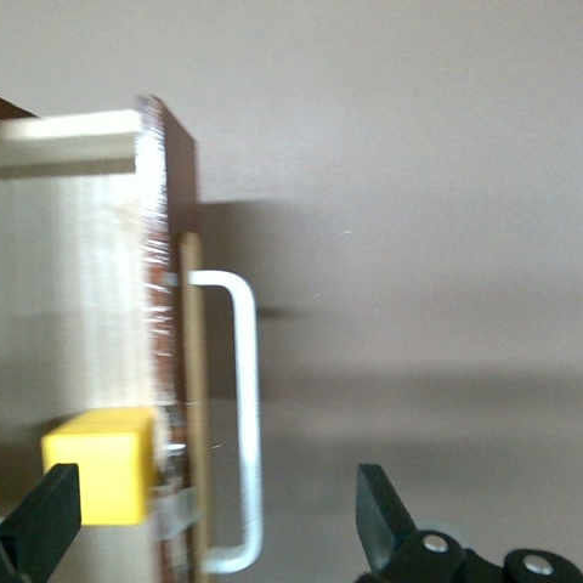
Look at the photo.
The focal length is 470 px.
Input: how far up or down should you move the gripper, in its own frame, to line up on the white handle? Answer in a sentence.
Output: In the gripper's frame, the white handle sits relative to its pointing line, up or down, at 8.6 centimeters down.
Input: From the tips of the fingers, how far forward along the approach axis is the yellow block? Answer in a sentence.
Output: Only counting the approach direction, the yellow block is forward of the fingertip plane by 7.2 centimeters.
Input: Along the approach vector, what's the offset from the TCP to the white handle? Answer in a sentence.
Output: Ignoring sideways offset, the white handle is ahead of the fingertips along the tool axis by 8.5 centimeters.
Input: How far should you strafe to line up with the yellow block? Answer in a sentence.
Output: Laterally, the yellow block lies away from the gripper tips by 6.1 centimeters to the left.
